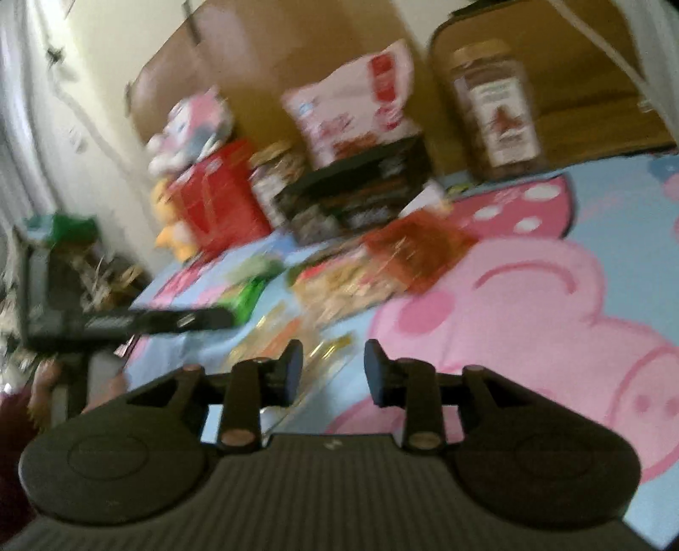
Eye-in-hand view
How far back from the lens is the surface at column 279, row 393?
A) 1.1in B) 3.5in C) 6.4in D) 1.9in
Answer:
B
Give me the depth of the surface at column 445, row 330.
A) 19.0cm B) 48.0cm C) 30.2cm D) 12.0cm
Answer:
A
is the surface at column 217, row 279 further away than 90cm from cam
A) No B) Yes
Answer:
A
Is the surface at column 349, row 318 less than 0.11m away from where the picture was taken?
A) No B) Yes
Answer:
A
